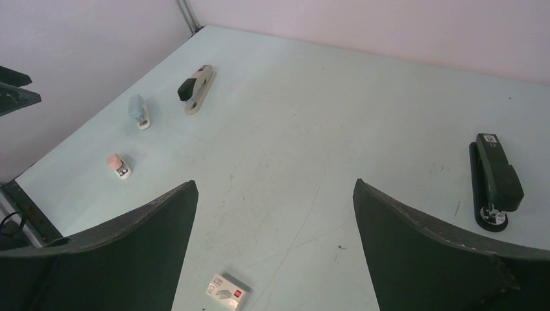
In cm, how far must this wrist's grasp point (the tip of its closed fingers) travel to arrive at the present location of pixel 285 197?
33.5

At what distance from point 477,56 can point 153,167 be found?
2.253ft

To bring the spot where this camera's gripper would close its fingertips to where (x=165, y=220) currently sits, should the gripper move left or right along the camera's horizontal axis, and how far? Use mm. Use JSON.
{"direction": "left", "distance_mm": 41}

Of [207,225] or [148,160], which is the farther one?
[148,160]

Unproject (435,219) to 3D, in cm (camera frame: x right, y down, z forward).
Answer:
(5.4, 2.2, 9.4)

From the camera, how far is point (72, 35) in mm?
728

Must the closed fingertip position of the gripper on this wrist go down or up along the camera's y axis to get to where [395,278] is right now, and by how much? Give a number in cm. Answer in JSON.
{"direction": "down", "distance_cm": 2.6}

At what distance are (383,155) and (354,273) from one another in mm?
209

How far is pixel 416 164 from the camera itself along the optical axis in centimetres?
46.4

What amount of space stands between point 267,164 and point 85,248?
46.5cm

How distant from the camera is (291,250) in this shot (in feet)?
1.38

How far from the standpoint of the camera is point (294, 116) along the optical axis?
592 mm

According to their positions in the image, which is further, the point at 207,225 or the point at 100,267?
the point at 207,225

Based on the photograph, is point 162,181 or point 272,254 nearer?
point 272,254

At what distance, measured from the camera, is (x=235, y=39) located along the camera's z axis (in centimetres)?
84.5

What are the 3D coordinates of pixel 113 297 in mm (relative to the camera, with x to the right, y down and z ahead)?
(-43, 38, 73)

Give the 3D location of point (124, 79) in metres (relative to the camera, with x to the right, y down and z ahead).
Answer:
(-0.479, -0.240, 0.872)

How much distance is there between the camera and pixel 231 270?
423mm

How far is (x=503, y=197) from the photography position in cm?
33.9

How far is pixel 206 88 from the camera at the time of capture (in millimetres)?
714

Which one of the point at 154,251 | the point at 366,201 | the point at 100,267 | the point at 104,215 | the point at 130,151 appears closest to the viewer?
the point at 100,267

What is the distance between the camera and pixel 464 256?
0.202ft

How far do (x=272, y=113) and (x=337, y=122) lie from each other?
14.4 cm

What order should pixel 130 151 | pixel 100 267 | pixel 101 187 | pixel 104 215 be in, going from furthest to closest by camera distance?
pixel 130 151 → pixel 101 187 → pixel 104 215 → pixel 100 267

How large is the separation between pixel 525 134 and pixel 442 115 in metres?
0.12

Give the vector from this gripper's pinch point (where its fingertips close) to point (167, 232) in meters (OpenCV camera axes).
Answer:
(-0.041, 0.013, -0.042)
